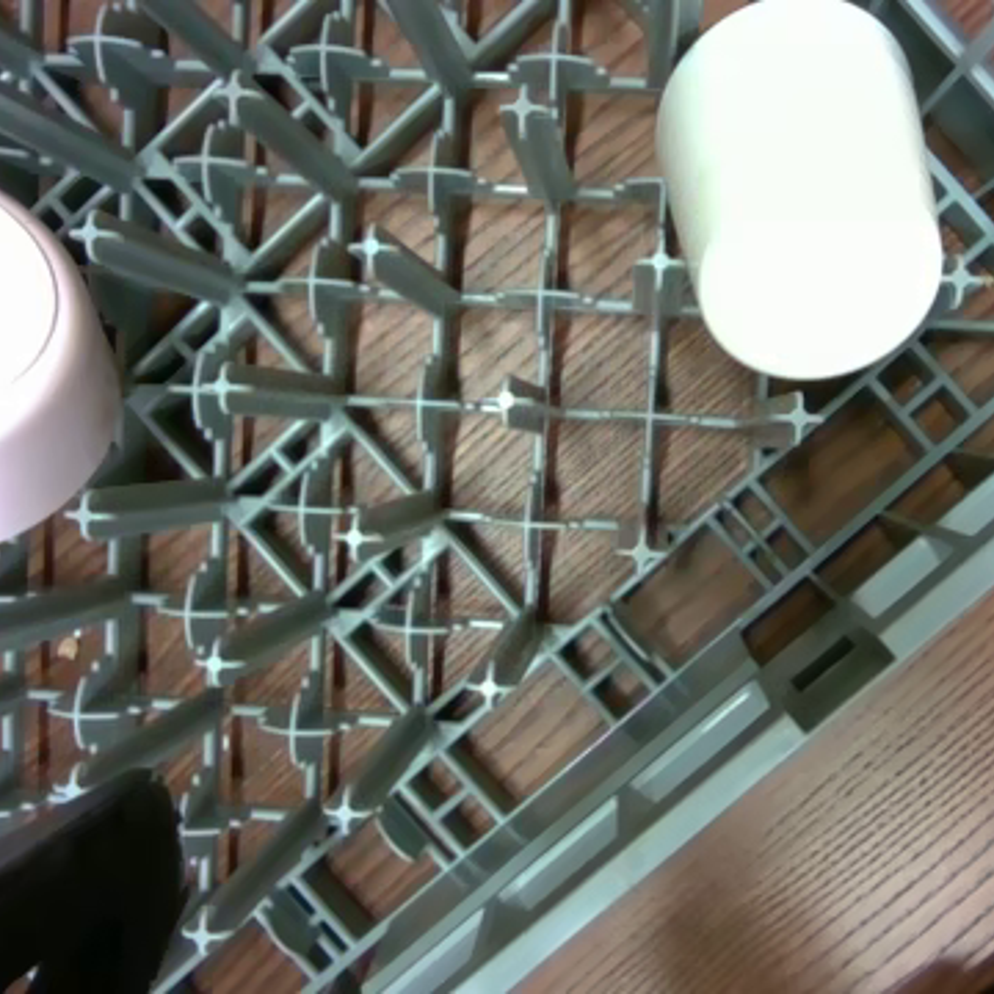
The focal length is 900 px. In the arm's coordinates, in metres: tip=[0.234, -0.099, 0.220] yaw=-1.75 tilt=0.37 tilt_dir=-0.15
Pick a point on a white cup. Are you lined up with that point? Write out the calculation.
White cup: at (791, 128)
Where the gripper would land: (611, 553)
Error right in the image ~ 0.041 m
Error up in the image ~ 0.114 m
Image right, in the arm's axes = (cos(yaw), sin(yaw)) = (cos(-1.75), sin(-1.75)) = (-0.178, -0.984)
Image up, in the arm's axes = (-sin(yaw), cos(yaw)) = (0.984, -0.178)
Move = error right * image right + error up * image up = 0.041 * (-0.178, -0.984) + 0.114 * (0.984, -0.178) = (0.105, -0.061) m
New position = tip + move = (0.234, -0.099) + (0.105, -0.061) = (0.339, -0.160) m
Distance to move = sqrt(0.105**2 + (-0.061)**2) = 0.121 m
Lined up (within 0.02 m)? 0.121 >= 0.02, so no
